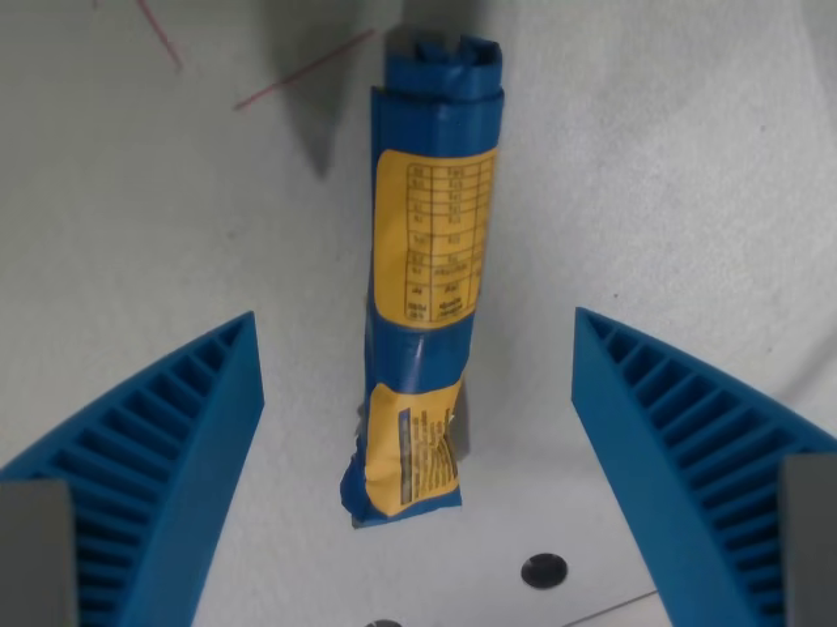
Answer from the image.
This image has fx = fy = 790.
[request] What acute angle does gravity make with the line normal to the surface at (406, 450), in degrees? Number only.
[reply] 10
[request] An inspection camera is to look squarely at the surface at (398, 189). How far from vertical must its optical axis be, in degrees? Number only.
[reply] 41
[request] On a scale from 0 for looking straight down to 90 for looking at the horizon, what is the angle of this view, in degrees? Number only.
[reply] 25
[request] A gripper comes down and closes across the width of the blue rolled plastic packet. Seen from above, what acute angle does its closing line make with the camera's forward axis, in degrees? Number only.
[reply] 87
